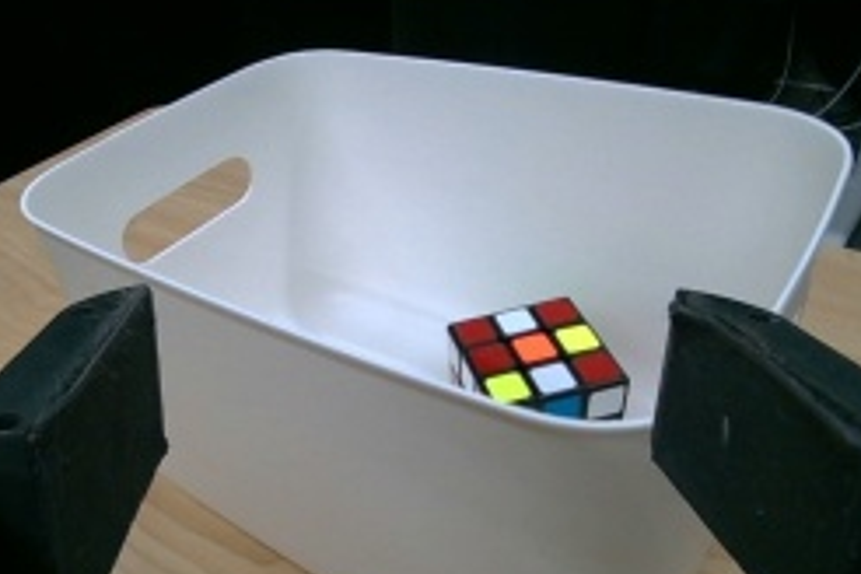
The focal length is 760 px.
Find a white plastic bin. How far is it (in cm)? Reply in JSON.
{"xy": [474, 190], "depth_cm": 36.7}
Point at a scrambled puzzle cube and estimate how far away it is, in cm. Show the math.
Location: (530, 355)
Edge pixels: (453, 358), (614, 358)
Size in the image = 614 - 453 = 161 px
Real size ≈ 6.4 cm
Depth = focal length · real size / size in the image = 760 · 6.4 / 161 = 30.2 cm
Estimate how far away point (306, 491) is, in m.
0.252
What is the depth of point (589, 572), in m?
0.192
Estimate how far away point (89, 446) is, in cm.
7.9
